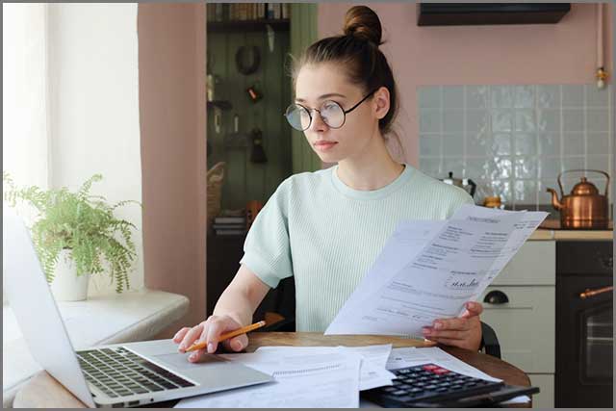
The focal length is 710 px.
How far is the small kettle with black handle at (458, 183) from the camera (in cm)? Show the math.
Endpoints: (442, 178), (475, 195)
Actual size: about 18.9 cm
Size in pixels = sqrt((475 - 442)^2 + (195 - 178)^2) = 37 px
Distance = focal length * actual size / size in pixels = 710 * 18.9 / 37 = 362.7 cm
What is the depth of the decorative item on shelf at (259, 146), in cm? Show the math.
Endpoints: (259, 128), (258, 164)
Actual size: about 22.8 cm
Size in pixels = sqrt((259 - 258)^2 + (164 - 128)^2) = 36 px
Distance = focal length * actual size / size in pixels = 710 * 22.8 / 36 = 449.7 cm
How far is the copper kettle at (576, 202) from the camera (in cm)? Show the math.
Endpoints: (545, 190), (609, 190)
Actual size: about 29.8 cm
Size in pixels = 609 - 545 = 64 px
Distance = focal length * actual size / size in pixels = 710 * 29.8 / 64 = 330.6 cm
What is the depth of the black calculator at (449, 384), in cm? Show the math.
Endpoints: (360, 392), (538, 391)
Actual size: about 21.5 cm
Size in pixels = sqrt((538 - 360)^2 + (392 - 391)^2) = 178 px
Distance = focal length * actual size / size in pixels = 710 * 21.5 / 178 = 85.8 cm
